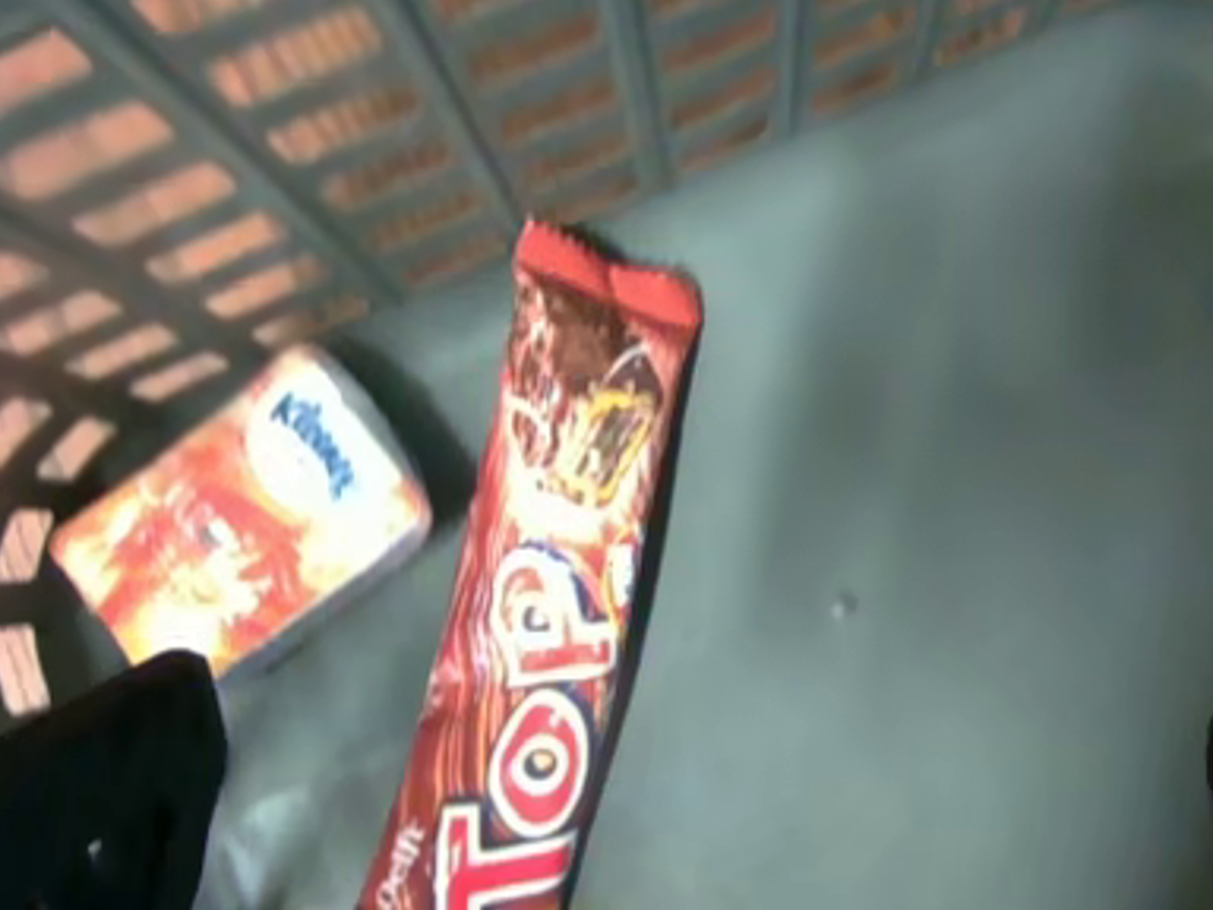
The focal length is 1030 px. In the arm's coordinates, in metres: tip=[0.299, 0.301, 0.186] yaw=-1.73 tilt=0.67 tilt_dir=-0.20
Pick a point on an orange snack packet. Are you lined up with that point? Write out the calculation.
Orange snack packet: pixel (241, 513)
Spot straight below the gripper: (686, 624)
Offset right in the image ≈ -0.102 m
Offset up in the image ≈ 0.024 m
Image right, in the arm's axes = (cos(yaw), sin(yaw)) = (cos(-1.73), sin(-1.73)) = (-0.159, -0.987)
Image up, in the arm's axes = (-sin(yaw), cos(yaw)) = (0.987, -0.159)
Move = offset right · image right + offset up · image up = -0.102 · (-0.159, -0.987) + 0.024 · (0.987, -0.159) = (0.040, 0.097) m
Target = tip + move = (0.299, 0.301) + (0.040, 0.097) = (0.339, 0.398) m
Length of the move = √(0.040² + 0.097²) = 0.105 m
Lined up (within 0.02 m)? 0.105 ≥ 0.02, so no
